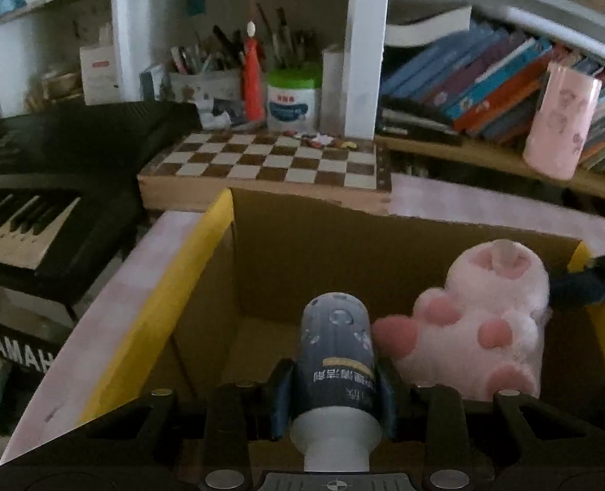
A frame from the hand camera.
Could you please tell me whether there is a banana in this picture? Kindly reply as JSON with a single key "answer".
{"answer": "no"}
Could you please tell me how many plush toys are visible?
One plush toy
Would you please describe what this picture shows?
A gripper holds a dark bottle with a white cap over an open cardboard box containing a pink plush toy, with a checkered board, a keyboard instrument and shelves of books behind.
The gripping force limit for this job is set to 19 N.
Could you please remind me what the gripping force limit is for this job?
The gripping force limit for this job is 19 N.
What is the distance between the camera and the spot at [479, 254]?
17.6 cm
